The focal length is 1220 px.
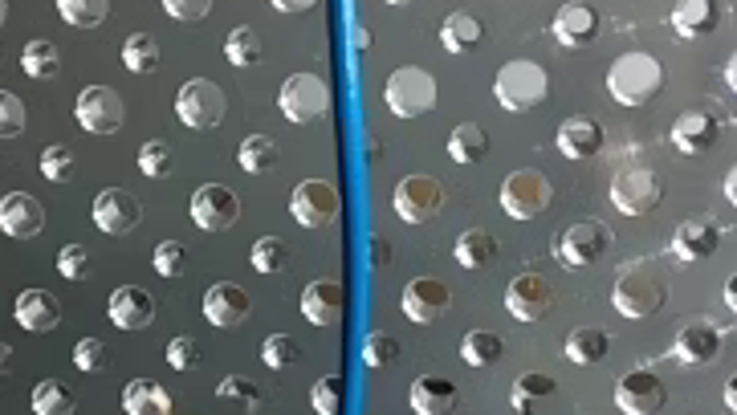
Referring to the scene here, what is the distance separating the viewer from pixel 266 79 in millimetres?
230

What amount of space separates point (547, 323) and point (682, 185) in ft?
0.12

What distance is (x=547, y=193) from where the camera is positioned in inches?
8.97

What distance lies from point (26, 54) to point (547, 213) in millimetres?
103

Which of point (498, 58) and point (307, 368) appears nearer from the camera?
point (498, 58)

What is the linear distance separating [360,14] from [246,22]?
21 millimetres

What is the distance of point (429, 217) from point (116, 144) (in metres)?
0.06

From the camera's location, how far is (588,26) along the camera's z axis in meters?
0.22

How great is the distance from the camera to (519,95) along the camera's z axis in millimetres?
224

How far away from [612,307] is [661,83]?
0.04m

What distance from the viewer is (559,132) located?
0.22 m

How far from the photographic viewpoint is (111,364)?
25.0 cm

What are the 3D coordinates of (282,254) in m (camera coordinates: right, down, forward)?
(-0.017, 0.009, 0.240)

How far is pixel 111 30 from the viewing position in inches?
9.13

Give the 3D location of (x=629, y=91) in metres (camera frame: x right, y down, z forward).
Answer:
(0.046, -0.021, 0.221)

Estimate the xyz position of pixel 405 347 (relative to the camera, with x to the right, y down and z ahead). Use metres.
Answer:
(0.007, 0.028, 0.238)

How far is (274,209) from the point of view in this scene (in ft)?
0.77

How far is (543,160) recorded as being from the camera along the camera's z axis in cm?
22.5

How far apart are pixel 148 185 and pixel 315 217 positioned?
33 millimetres
